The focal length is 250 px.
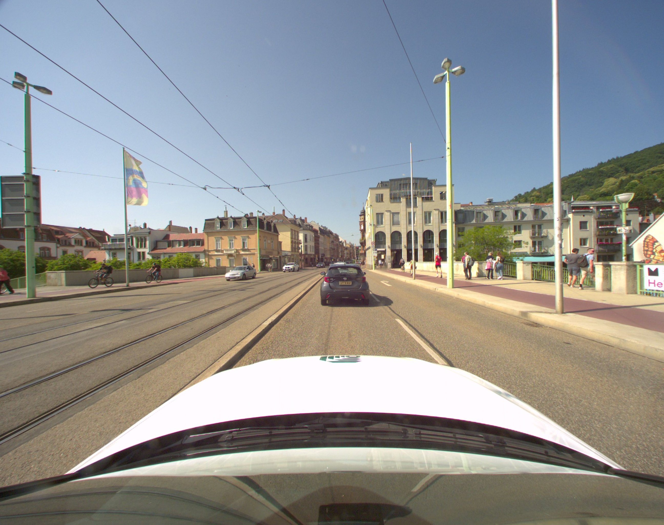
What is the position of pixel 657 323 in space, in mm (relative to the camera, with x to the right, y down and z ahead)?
(6325, 1215, 4889)

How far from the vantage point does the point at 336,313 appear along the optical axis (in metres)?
8.20

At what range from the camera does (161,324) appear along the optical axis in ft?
20.4

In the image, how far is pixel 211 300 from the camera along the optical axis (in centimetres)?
1027

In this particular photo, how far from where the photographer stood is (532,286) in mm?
11420

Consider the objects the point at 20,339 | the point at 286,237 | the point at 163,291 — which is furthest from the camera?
the point at 286,237

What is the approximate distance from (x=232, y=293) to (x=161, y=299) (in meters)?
2.95

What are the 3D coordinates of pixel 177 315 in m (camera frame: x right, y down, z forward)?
(-4.58, 1.56, 7.13)

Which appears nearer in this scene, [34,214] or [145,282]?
[34,214]

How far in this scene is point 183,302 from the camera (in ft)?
32.2

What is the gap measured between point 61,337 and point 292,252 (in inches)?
2519

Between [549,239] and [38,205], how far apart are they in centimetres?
5947

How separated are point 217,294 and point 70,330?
6411 mm

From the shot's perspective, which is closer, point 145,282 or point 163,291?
point 163,291

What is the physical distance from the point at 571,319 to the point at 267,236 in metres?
51.5

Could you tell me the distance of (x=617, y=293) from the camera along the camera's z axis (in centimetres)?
866

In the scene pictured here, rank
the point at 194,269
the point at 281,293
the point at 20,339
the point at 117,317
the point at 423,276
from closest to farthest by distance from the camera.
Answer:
the point at 20,339
the point at 117,317
the point at 281,293
the point at 423,276
the point at 194,269

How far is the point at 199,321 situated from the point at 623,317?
987 centimetres

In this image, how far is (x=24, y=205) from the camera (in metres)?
12.7

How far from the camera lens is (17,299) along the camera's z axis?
39.1 ft

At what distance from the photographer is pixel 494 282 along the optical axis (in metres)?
13.5

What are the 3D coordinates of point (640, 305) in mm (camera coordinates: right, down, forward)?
(7968, 1162, 6518)

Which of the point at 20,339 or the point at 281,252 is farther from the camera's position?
the point at 281,252
